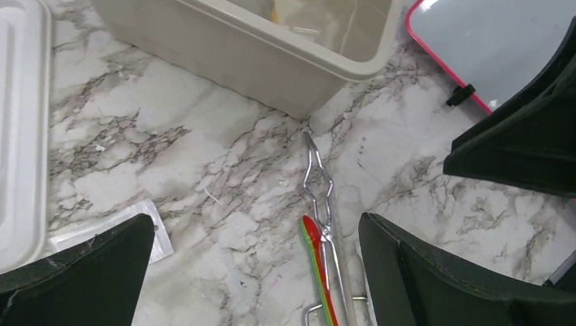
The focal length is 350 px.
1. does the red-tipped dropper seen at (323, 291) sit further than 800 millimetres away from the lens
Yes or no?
No.
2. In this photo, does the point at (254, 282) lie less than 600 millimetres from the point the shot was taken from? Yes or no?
Yes.
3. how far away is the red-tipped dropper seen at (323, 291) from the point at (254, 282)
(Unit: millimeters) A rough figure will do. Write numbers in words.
Seventy-one millimetres.
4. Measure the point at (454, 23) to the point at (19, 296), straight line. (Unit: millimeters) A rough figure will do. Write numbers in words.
Five hundred twenty-nine millimetres.
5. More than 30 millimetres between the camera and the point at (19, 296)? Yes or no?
Yes.
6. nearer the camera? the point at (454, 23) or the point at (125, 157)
The point at (125, 157).
